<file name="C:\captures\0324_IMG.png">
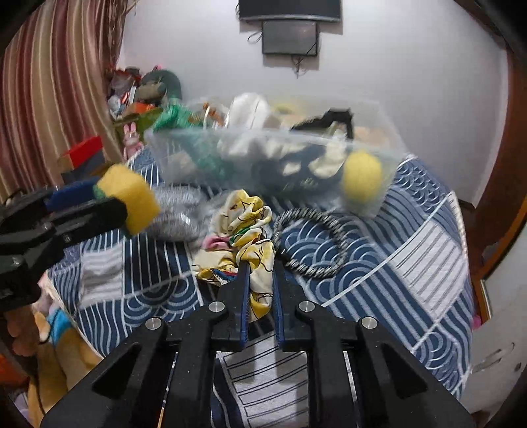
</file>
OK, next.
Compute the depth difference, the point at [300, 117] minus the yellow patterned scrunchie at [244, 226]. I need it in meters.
0.141 metres
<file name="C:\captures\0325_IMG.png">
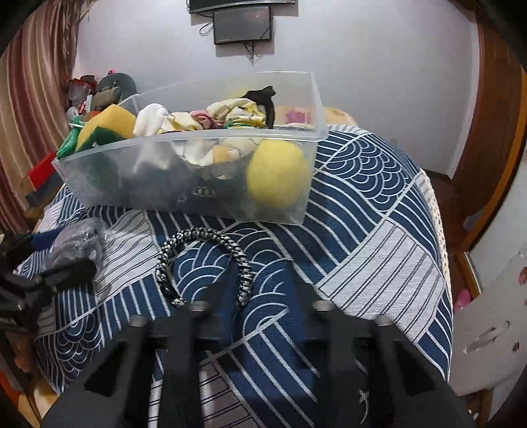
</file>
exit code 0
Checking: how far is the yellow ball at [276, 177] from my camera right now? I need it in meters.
0.107 metres
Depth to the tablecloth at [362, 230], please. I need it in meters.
0.128 metres
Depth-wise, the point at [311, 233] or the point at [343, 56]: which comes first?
the point at [311, 233]
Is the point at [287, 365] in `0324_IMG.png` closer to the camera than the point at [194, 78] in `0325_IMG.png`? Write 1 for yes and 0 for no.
1
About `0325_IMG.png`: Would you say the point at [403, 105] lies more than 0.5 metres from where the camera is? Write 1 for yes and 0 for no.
1
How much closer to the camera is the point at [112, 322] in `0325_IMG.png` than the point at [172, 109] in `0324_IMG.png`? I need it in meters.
0.084 metres
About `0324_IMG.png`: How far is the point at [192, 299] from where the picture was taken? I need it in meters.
0.140 metres
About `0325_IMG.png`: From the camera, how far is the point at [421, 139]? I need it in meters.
1.267 metres
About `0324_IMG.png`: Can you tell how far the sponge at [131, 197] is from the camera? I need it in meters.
0.100 metres
